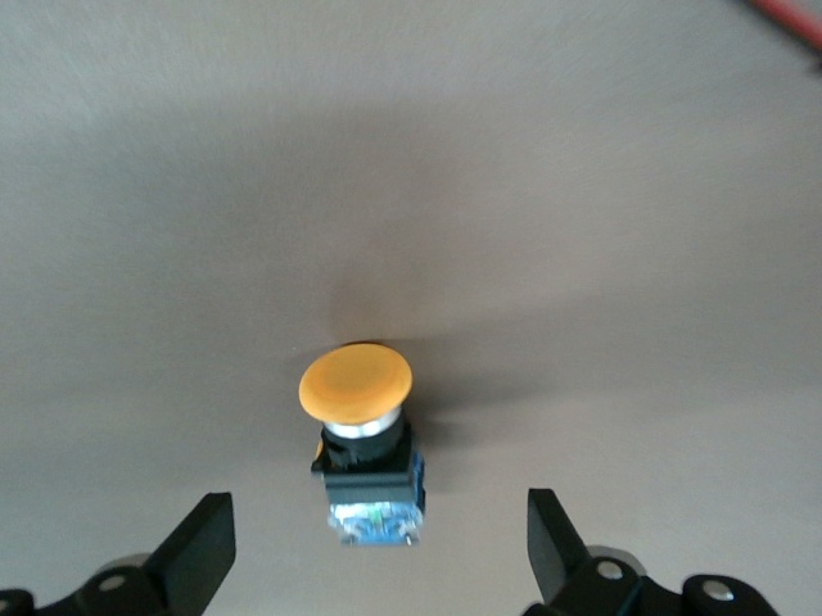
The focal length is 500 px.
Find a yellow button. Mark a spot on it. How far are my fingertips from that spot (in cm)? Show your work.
Where the fingertips would meet: pixel (383, 501), depth ≈ 16.4 cm
Yellow button: pixel (357, 381), depth ≈ 17.0 cm
Forward = object depth - fingertip depth = 17.0 - 16.4 = 0.6 cm
Right of the fingertips ≈ -0.9 cm
Down from the fingertips ≈ -3.9 cm
Total distance = √(forward² + right² + down²) = √(0.6² + (-0.9)² + (-3.9)²) = 4.0 cm
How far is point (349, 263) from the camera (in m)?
0.174
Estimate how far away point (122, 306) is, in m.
0.184
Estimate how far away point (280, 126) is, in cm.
15.2
